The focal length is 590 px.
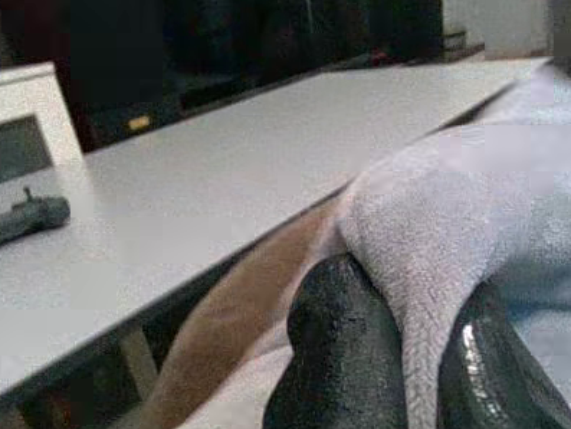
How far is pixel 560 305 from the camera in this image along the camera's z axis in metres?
0.10

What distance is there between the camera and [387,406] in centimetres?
6.1

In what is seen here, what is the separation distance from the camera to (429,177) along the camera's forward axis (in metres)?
0.09

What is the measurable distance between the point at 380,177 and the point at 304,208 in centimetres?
57.7

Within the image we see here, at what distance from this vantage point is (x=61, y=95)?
1177 millimetres

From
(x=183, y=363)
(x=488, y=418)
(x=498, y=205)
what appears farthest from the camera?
(x=183, y=363)

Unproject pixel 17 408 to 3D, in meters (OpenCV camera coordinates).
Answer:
(-0.190, 0.139, 0.437)

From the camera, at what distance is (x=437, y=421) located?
2.43 inches

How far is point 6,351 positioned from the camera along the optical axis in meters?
0.49

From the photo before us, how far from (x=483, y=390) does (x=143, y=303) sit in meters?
0.49

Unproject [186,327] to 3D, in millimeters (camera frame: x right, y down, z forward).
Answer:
(-82, 95, 500)

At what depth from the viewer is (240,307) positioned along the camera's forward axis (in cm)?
49.1

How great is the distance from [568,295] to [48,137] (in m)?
1.18

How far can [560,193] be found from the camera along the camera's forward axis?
3.86 inches

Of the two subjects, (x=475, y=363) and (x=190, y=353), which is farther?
(x=190, y=353)

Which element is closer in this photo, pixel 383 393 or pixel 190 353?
pixel 383 393

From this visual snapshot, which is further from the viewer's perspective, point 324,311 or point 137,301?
point 137,301

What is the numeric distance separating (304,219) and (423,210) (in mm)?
544

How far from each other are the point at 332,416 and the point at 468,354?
0.02 metres

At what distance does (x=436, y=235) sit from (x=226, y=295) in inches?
17.50

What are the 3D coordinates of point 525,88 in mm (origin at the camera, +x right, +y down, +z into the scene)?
(70, -37, 165)

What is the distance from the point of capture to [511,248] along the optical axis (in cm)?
8.1

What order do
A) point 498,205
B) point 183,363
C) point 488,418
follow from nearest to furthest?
1. point 488,418
2. point 498,205
3. point 183,363
